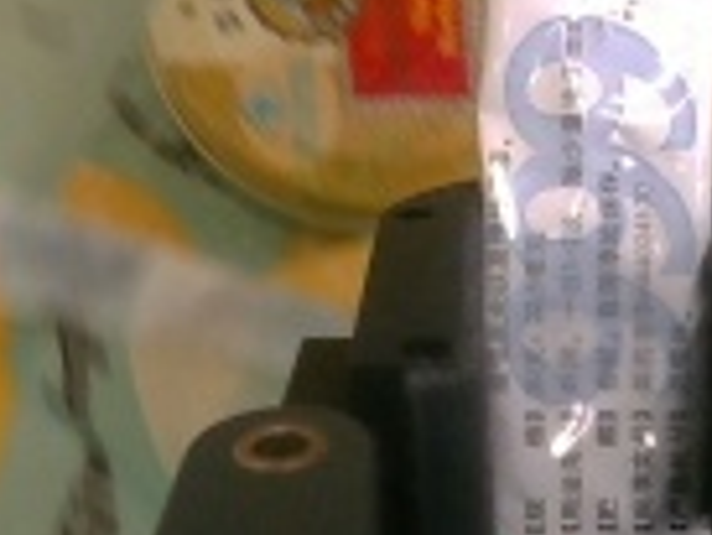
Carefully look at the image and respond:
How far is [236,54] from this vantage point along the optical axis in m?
0.190

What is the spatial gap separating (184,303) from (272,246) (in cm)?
1.6

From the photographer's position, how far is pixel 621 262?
0.268 feet

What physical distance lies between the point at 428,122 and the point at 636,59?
0.106 m

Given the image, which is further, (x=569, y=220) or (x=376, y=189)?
(x=376, y=189)

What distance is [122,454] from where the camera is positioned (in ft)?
0.582

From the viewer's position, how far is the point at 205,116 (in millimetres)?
187

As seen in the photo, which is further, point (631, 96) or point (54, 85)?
point (54, 85)

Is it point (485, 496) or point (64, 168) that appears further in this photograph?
point (64, 168)

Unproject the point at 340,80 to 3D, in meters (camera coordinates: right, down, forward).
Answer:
(-0.002, -0.030, 0.189)

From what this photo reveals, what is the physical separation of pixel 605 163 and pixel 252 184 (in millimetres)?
109

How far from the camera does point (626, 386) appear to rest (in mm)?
82

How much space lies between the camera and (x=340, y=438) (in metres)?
0.075

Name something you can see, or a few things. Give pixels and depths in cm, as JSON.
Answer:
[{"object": "round tin", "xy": [309, 2], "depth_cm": 19.2}, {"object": "white ointment tube", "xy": [605, 2], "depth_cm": 8.2}]

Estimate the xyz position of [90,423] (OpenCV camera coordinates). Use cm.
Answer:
(-4.0, 2.4, 17.8)

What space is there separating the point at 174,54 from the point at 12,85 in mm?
25

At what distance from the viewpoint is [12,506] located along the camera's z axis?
0.174m

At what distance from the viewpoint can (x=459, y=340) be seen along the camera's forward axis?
0.078m
